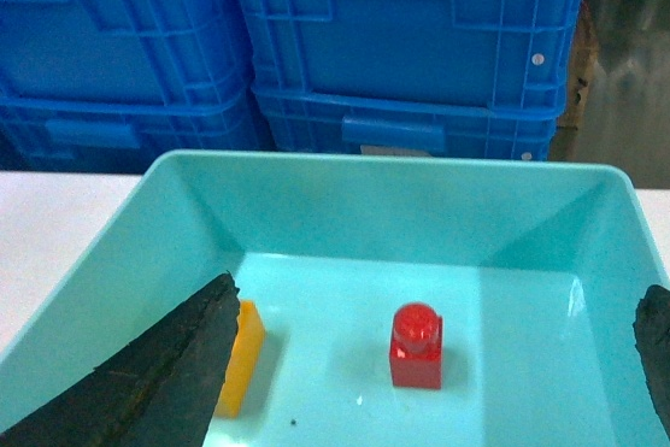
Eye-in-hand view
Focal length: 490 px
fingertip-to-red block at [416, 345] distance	19 centimeters
